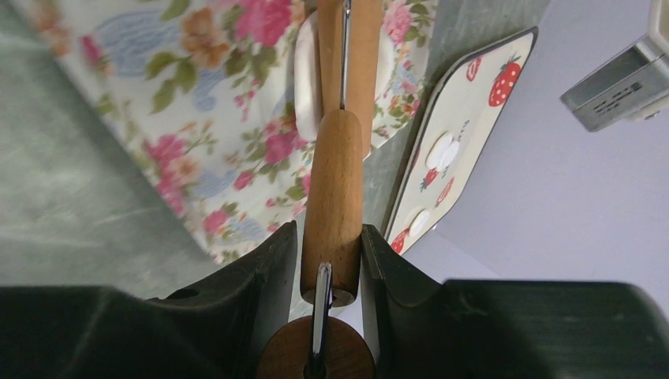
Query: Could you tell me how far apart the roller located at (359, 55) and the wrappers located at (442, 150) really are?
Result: 30.8 centimeters
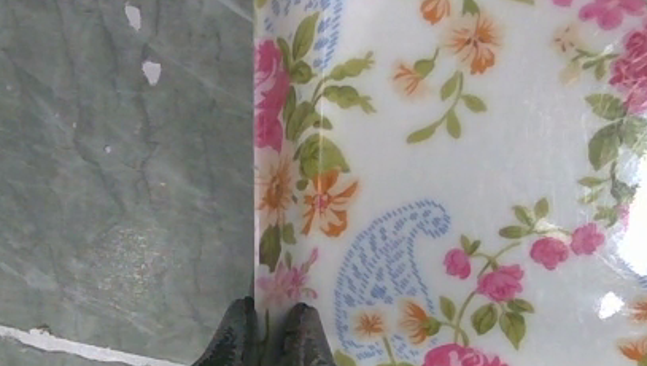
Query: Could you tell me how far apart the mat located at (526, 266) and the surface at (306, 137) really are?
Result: 5.3 centimeters
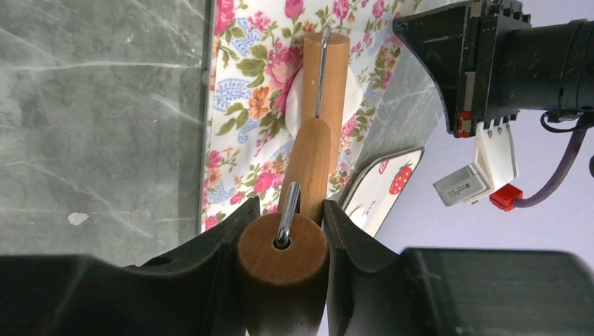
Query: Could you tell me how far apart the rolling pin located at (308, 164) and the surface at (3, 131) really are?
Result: 13.3 centimeters
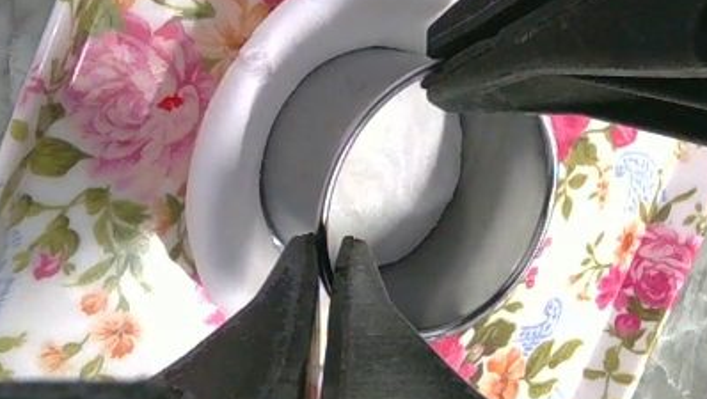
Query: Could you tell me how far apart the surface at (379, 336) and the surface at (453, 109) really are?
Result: 6.8 centimeters
